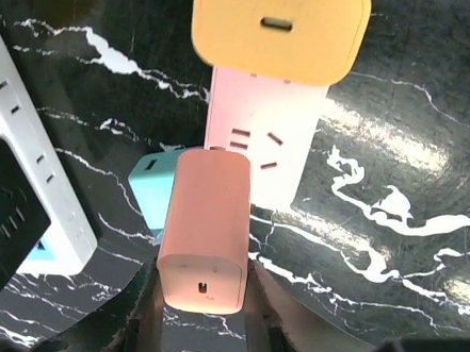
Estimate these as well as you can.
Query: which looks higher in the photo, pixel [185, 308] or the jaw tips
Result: the jaw tips
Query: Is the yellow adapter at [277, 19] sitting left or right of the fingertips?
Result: right
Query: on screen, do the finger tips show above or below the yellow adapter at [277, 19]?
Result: below
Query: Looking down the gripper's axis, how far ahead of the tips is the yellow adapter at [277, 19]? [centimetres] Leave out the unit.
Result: 2.1
